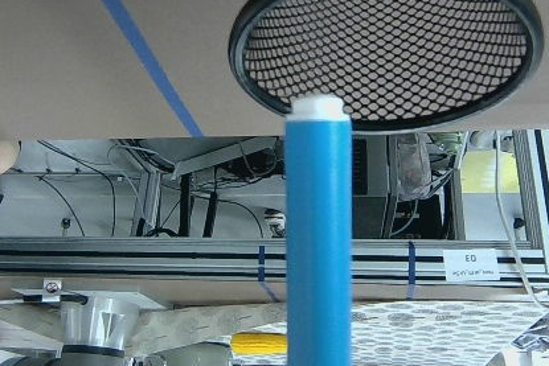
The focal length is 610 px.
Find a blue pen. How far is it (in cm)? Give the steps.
Location: (318, 267)
Opposite edges: (285, 273), (350, 272)
Size in the image = √((350 − 285)² + (273 − 272)²) = 65 px
True size ≈ 1.3 cm
Depth = focal length × true size / size in the image = 610 × 1.3 / 65 = 12.2 cm
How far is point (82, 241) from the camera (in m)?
1.084
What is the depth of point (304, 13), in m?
0.202
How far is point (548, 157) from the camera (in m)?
1.056
